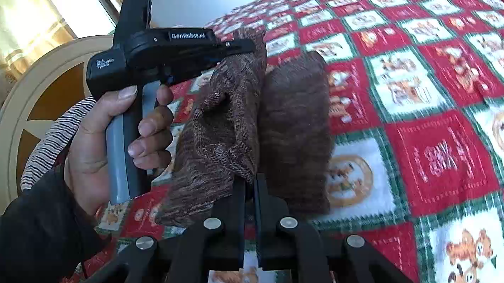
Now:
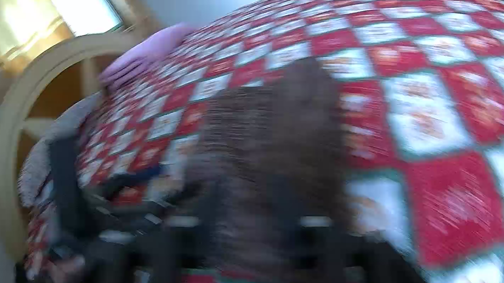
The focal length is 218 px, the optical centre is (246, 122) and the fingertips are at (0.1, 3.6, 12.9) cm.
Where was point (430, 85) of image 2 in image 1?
[411, 60]
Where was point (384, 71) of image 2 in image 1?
[367, 51]
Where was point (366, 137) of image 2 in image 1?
[348, 105]
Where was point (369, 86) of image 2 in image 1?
[352, 64]
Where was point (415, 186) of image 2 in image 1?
[398, 144]
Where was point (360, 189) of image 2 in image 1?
[343, 149]
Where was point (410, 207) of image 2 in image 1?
[395, 163]
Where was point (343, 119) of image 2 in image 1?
[327, 92]
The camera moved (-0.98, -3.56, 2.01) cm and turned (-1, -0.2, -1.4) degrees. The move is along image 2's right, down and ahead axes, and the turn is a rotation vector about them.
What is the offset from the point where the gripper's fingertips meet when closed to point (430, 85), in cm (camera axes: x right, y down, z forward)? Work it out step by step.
Same point in image 1: (411, 60)
Lens distortion: too large to triangulate
Depth by eye ≈ 20.4 cm
Right of the camera ≈ 23.8 cm
Down from the camera ≈ -4.9 cm
From the fingertips = (right, down, depth) - fingertips = (23.8, -4.9, 20.4) - (0.1, 3.6, 12.9) = (23.7, -8.5, 7.5) cm
Would closing now pinch that exact spot? no
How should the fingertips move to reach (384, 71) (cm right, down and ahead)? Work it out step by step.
Same point in image 1: (367, 51)
Lens distortion: too large to triangulate
Depth by eye ≈ 26.2 cm
Right of the camera ≈ 19.9 cm
Down from the camera ≈ -7.4 cm
From the fingertips = (right, down, depth) - fingertips = (19.9, -7.4, 26.2) - (0.1, 3.6, 12.9) = (19.8, -11.0, 13.3) cm
Would closing now pinch that exact spot? no
